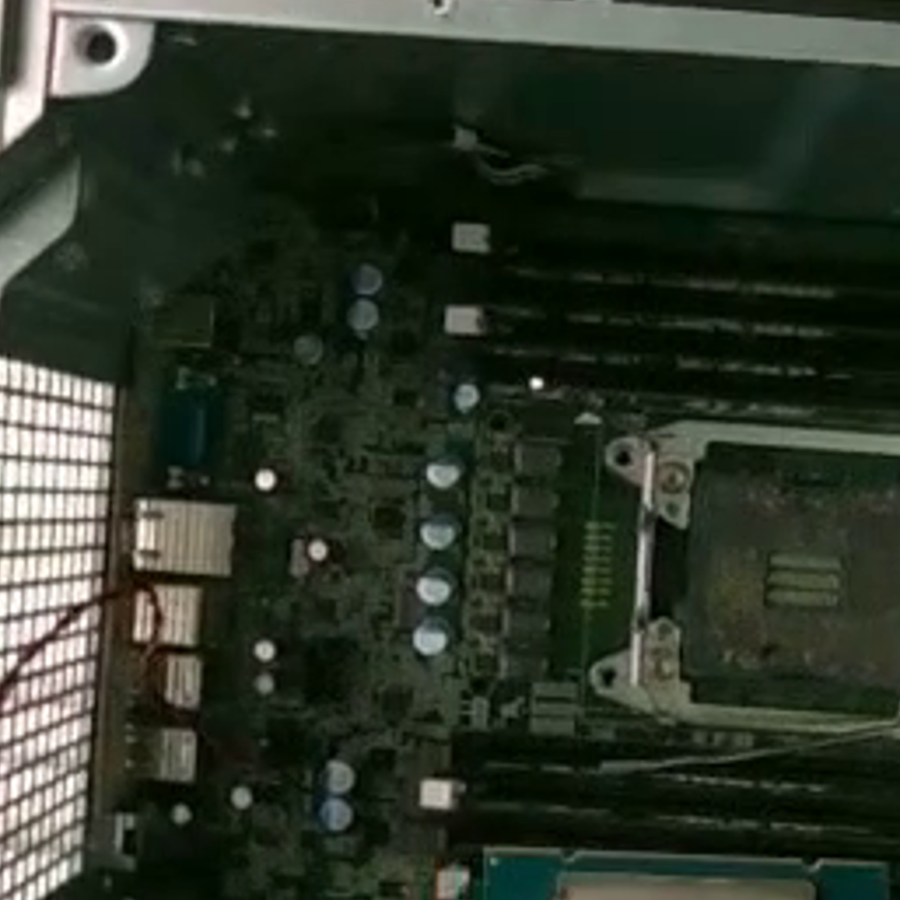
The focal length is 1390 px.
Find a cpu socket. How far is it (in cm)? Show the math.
Position in the image: (817, 569)
Endpoints: (792, 725), (811, 432)
Apparent size = sqrt((811 - 792)^2 + (725 - 432)^2) = 294 px
True size ≈ 7.4 cm
Distance = focal length * true size / apparent size = 1390 * 7.4 / 294 = 35.0 cm
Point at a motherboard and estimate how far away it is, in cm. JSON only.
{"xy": [677, 534], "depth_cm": 35.0}
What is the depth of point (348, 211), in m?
0.35
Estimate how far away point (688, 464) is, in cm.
34.7
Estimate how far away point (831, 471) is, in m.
0.35
